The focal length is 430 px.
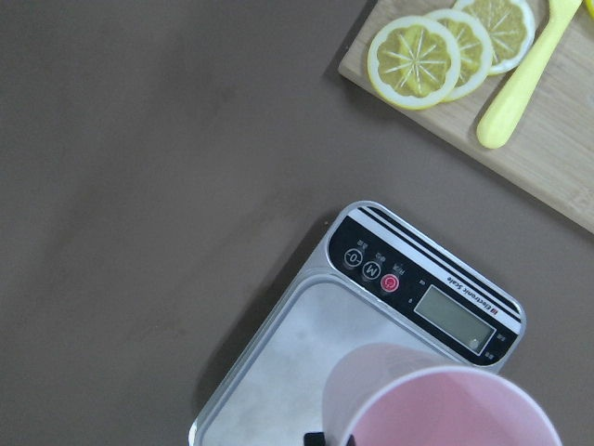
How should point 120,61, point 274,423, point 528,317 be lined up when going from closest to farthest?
point 274,423 → point 120,61 → point 528,317

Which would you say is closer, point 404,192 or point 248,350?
point 248,350

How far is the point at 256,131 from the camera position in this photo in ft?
0.96

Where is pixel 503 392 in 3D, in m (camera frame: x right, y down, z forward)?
(0.094, 0.076, 0.197)

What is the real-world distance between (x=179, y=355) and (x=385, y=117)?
217mm

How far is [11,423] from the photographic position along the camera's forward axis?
0.29 m

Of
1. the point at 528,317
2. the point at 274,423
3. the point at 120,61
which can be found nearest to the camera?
the point at 274,423

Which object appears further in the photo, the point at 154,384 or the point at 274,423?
the point at 154,384

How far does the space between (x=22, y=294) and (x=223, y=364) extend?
0.14 m

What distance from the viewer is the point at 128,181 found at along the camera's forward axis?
0.29 m

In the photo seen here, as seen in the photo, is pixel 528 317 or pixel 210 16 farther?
pixel 528 317

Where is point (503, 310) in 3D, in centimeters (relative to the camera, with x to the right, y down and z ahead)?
(13.9, 5.8, 29.2)

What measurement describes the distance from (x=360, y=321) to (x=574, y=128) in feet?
0.65

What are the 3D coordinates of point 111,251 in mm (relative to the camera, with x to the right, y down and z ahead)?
(-126, 17, 292)

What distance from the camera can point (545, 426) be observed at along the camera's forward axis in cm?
18.1

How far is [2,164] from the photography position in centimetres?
28.6

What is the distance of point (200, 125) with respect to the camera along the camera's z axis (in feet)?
0.96

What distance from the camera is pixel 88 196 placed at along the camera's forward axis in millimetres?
290

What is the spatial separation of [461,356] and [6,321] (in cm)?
30.8

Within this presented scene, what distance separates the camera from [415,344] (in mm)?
270

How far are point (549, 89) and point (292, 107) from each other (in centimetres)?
17.6

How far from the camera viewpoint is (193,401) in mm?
300

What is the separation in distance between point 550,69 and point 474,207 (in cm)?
10.6
